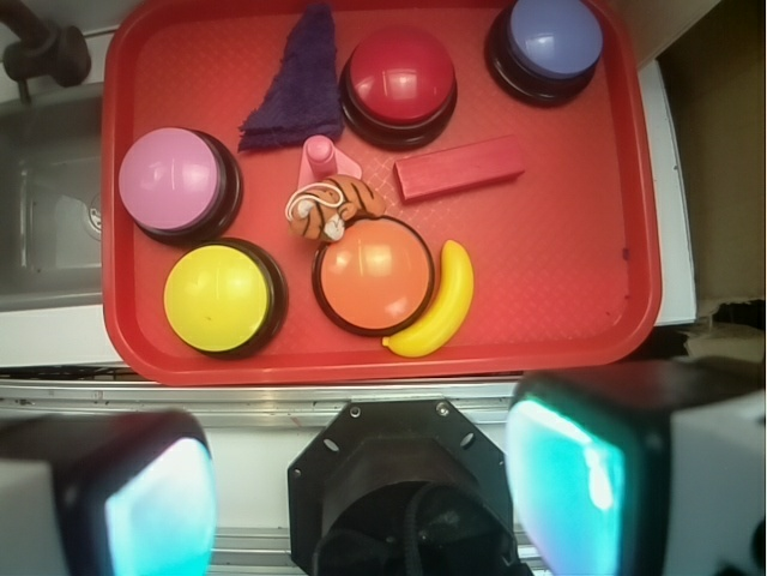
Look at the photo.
Please report the distance between the lens and the tiger. Round it. Reply in plain English. Answer: Seen from the camera, the tiger lies at a depth of 0.24 m.
What's the distance to the orange button from the camera position? Round it. Reply in plain English. Answer: The depth of the orange button is 0.26 m.
Estimate the orange button's real width, not how big it looks in the image. Round it. Reply in plain English. Answer: From the image, the width of the orange button is estimated at 0.08 m.
